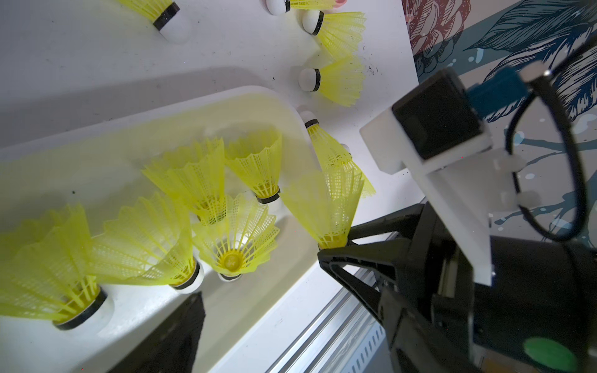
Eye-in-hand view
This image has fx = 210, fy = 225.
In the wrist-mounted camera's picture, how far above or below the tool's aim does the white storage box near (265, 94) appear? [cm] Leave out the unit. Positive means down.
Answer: -7.1
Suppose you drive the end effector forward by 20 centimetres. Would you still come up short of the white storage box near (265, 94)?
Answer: No
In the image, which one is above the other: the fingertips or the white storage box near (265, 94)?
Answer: The white storage box near (265, 94)
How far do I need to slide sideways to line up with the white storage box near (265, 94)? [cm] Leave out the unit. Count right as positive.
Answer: -2.5
